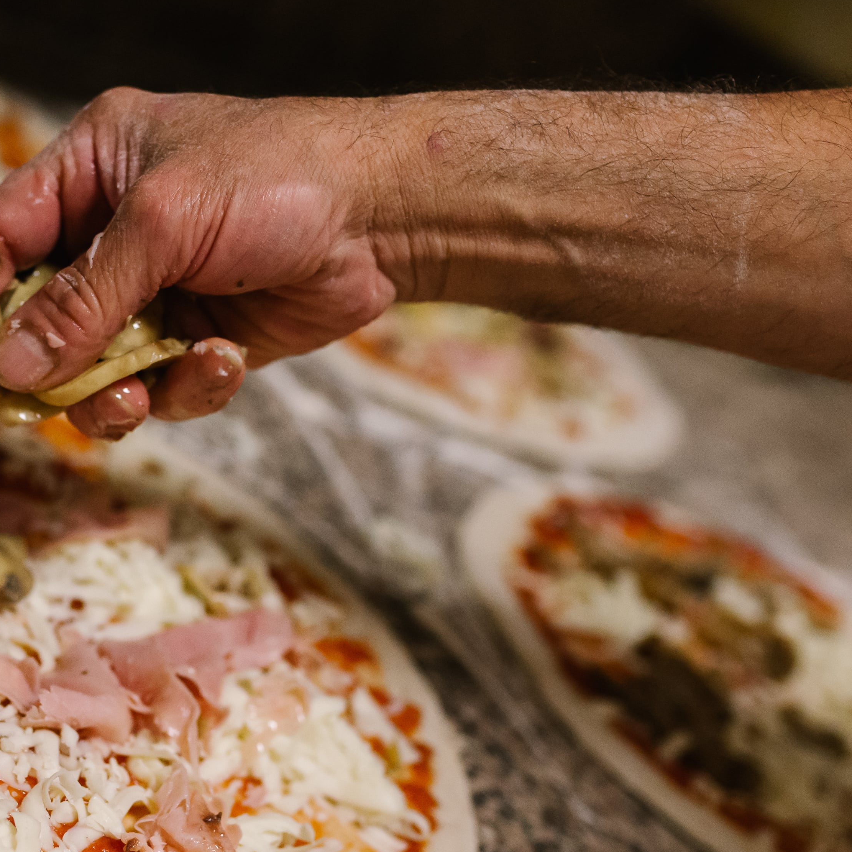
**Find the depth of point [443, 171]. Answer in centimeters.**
36.7 cm

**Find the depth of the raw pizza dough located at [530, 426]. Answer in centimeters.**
66.4 cm

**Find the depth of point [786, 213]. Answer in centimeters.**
36.7 cm

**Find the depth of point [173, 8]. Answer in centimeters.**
86.5 cm

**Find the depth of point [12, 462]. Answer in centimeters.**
42.3 cm

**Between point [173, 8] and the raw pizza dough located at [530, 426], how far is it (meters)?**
0.432 m

